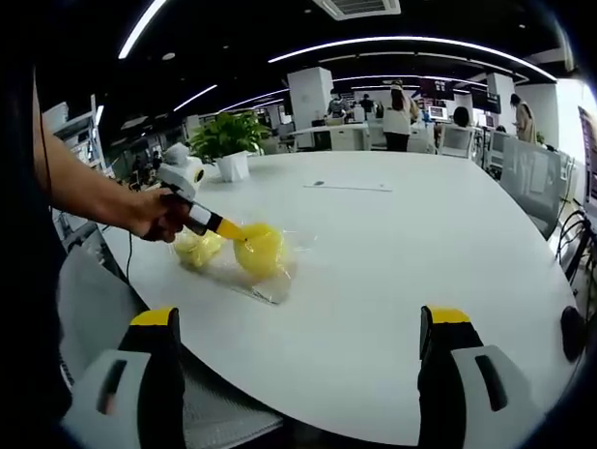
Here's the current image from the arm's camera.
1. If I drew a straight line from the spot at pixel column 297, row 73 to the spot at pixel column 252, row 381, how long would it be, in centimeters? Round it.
Looks like 598 cm.
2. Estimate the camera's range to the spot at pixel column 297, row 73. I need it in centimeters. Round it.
It's roughly 438 cm from the lens.
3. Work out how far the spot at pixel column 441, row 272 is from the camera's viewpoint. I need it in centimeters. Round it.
About 25 cm.
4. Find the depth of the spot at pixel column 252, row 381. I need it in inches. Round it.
7 in from the camera.
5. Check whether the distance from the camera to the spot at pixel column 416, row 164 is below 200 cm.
Yes.
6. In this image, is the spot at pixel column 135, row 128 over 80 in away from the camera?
Yes.
